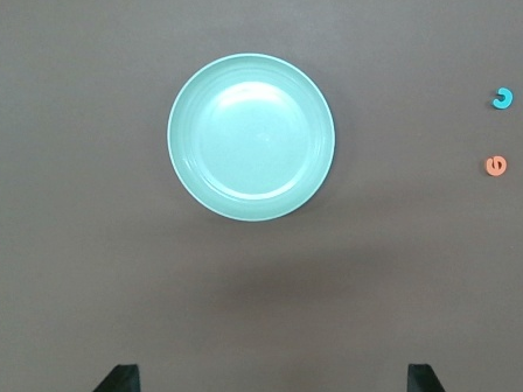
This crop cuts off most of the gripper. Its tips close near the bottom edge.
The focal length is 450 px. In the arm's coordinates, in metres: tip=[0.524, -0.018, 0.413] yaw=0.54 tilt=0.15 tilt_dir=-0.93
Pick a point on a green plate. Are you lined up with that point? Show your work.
Green plate: at (250, 137)
Going straight down, the gripper lands at: (290, 175)
Gap right in the image ≈ -0.048 m
Gap up in the image ≈ 0.047 m
Image right, in the arm's axes = (cos(yaw), sin(yaw)) = (cos(0.54), sin(0.54)) = (0.858, 0.514)
Image up, in the arm's axes = (-sin(yaw), cos(yaw)) = (-0.514, 0.858)
Move = gap right × image right + gap up × image up = -0.048 × (0.858, 0.514) + 0.047 × (-0.514, 0.858) = (-0.065, 0.016) m
Target = tip + move = (0.524, -0.018) + (-0.065, 0.016) = (0.459, -0.002) m
Distance to move = √((-0.065)² + 0.016²) = 0.067 m
Lined up (within 0.02 m)? 0.067 ≥ 0.02, so no
